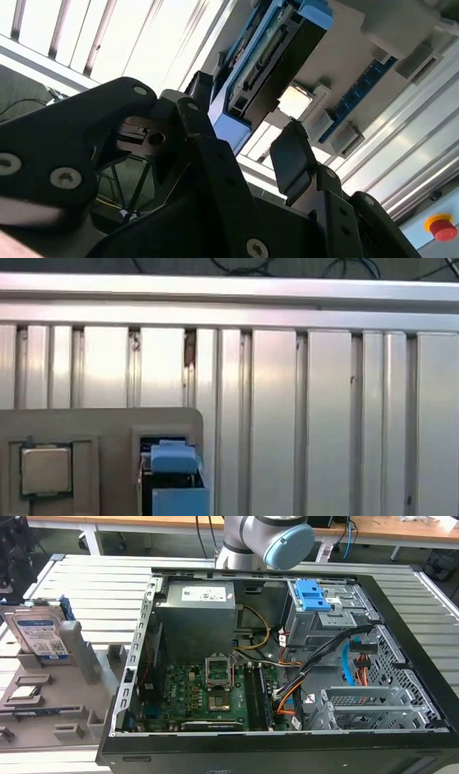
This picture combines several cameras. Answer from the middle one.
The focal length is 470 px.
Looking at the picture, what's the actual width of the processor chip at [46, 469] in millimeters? Roughly 32 mm
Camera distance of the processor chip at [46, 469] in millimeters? Roughly 310 mm
